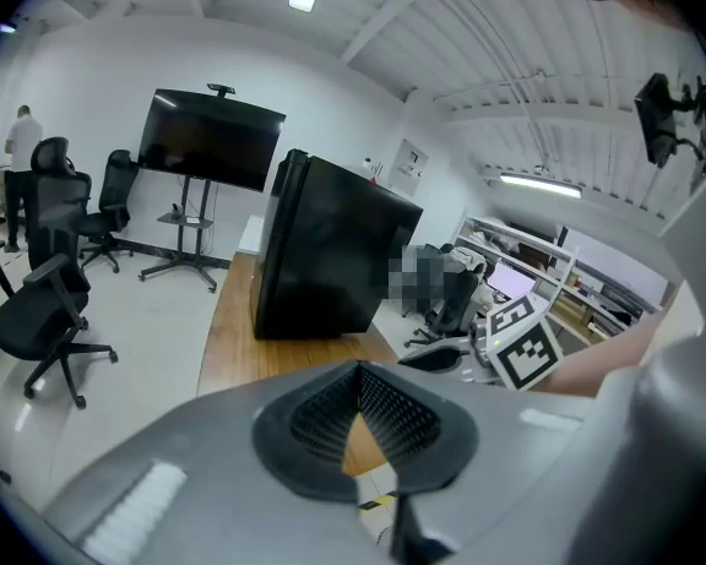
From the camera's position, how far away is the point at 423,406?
0.07 metres

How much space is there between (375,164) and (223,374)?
228.7 centimetres

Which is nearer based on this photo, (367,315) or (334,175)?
(334,175)

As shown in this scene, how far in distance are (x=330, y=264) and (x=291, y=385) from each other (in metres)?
0.40

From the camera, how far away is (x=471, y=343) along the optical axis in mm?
214

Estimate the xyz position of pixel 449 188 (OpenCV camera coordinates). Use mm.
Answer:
(1517, -1469, 2517)

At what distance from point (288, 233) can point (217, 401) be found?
0.36m

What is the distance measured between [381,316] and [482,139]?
307.5cm

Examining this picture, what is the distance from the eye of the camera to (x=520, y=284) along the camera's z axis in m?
1.88

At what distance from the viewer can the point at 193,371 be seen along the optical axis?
856 millimetres

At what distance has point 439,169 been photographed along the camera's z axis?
7.444 ft

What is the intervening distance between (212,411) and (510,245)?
15.076 feet

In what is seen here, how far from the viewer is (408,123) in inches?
69.62

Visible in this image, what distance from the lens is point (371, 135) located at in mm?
1741

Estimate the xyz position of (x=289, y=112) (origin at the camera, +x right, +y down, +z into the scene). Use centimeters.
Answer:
(-62.1, -167.0, 135.6)

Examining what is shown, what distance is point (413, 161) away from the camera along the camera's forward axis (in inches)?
79.09

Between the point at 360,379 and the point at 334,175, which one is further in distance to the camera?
the point at 334,175

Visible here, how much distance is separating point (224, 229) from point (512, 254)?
5248 mm

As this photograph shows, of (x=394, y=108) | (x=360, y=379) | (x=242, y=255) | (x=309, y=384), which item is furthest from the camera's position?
(x=394, y=108)

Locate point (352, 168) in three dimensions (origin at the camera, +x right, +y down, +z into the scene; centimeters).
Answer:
(-0.4, -99.7, 145.5)

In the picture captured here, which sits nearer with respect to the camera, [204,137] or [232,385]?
[232,385]

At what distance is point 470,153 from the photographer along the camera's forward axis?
95.10 inches

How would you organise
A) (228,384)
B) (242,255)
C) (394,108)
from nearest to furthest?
(228,384) < (242,255) < (394,108)
